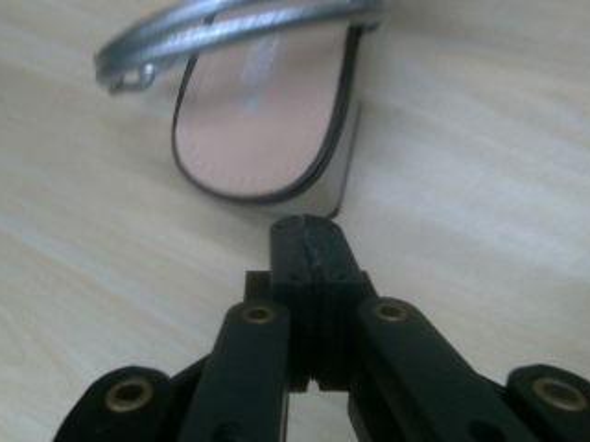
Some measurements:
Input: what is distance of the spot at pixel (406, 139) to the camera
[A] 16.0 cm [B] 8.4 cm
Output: A
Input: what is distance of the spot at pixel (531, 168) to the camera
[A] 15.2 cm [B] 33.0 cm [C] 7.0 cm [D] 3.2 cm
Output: A
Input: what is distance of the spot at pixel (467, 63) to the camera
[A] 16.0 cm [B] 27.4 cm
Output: A
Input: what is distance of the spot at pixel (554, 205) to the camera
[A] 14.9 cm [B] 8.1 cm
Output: A
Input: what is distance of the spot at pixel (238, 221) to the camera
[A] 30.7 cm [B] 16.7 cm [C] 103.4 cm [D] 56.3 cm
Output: B
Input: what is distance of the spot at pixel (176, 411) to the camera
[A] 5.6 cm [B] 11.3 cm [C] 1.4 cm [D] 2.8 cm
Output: A
